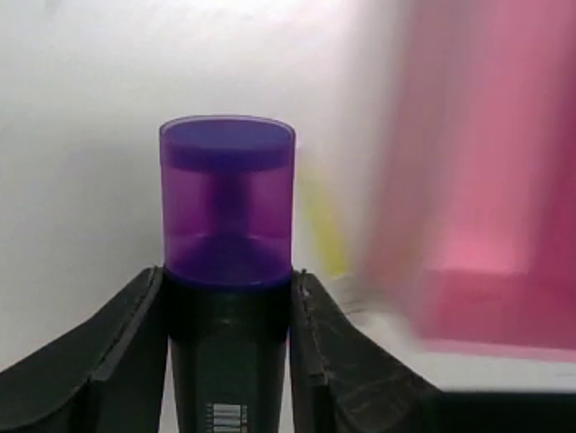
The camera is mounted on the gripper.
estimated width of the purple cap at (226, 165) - 0.025 meters
